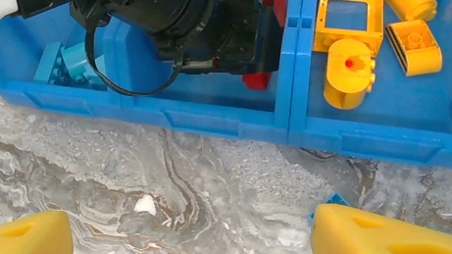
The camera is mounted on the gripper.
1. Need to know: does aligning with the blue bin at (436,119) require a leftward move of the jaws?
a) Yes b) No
b
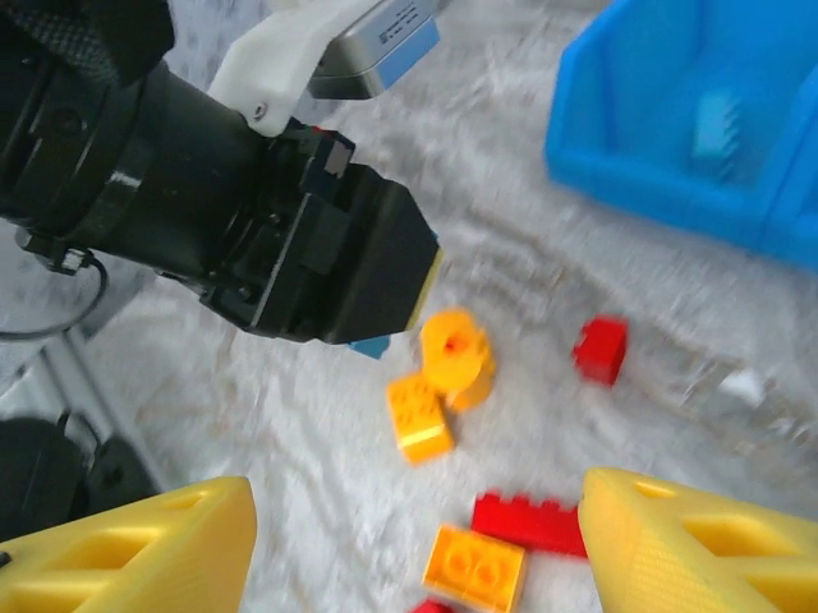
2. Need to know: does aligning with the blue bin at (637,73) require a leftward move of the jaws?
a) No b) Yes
a
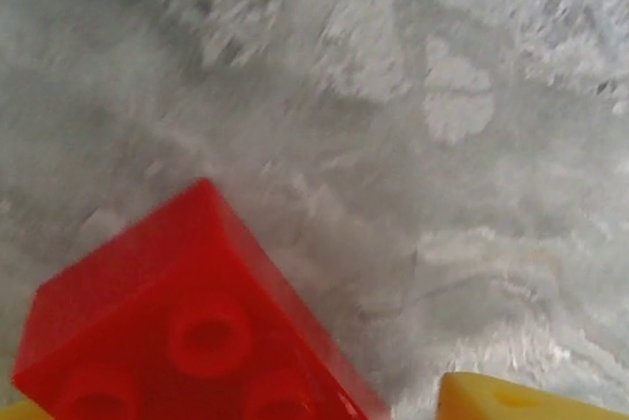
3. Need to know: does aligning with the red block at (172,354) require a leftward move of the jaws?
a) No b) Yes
b
